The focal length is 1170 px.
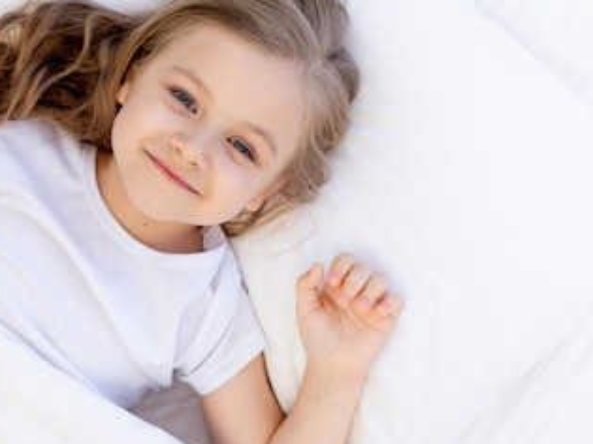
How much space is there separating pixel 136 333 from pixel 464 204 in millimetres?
374

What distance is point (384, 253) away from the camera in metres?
1.27

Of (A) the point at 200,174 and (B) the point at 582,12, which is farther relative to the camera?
(B) the point at 582,12

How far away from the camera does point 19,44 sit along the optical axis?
126 centimetres

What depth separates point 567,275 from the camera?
1.25m

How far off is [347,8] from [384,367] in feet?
1.28

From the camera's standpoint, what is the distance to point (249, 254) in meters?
1.31

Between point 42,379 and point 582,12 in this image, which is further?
point 582,12

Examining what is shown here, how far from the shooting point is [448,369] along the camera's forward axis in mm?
1253

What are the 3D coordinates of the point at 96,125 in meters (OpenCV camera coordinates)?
(-0.22, -0.11, 1.30)

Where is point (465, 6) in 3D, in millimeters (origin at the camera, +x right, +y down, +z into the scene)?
(185, -237, 1308)

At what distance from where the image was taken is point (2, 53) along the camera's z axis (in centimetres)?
128

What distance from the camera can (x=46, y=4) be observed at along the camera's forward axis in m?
1.26

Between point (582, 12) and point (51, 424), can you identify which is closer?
point (51, 424)

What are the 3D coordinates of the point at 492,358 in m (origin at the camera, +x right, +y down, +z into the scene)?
(0.21, 0.14, 1.26)

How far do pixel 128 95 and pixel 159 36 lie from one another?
0.23 feet

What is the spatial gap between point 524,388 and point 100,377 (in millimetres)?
471

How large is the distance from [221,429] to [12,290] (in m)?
0.28

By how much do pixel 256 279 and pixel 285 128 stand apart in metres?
0.21

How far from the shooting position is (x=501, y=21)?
139 centimetres

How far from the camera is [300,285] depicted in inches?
49.6
